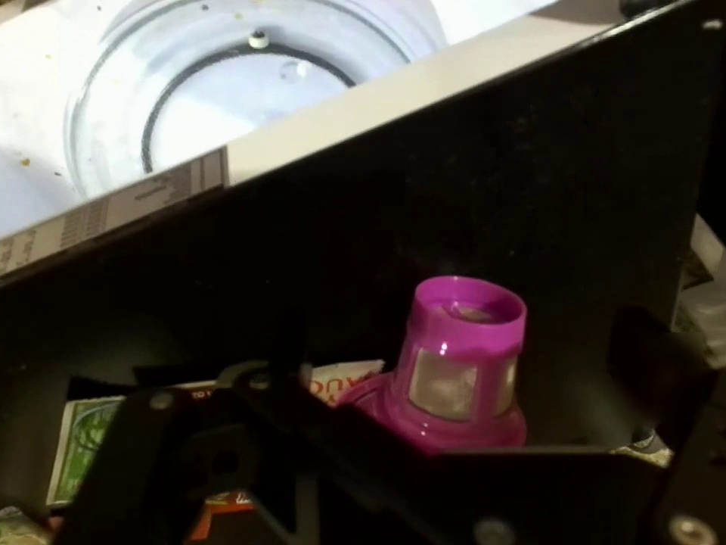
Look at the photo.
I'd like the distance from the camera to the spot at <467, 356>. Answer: 16.5 centimeters
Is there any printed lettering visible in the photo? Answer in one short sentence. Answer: Yes, there is printed lettering in the photo.
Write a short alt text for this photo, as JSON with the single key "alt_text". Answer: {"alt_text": "A dark gripper near a magenta cup-shaped item with mesh windows, beside colourful packets and a black panel, with a round glass plate above"}
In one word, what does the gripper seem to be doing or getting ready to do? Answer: Grasping
